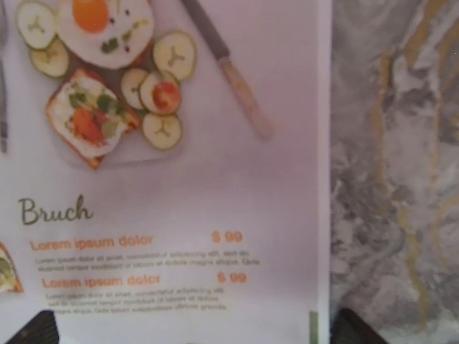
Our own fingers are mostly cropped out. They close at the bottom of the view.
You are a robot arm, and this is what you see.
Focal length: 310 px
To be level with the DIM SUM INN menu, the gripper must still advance 1.9 centimetres.
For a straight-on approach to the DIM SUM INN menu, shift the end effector 4.0 centimetres to the left and 7.1 centimetres up.
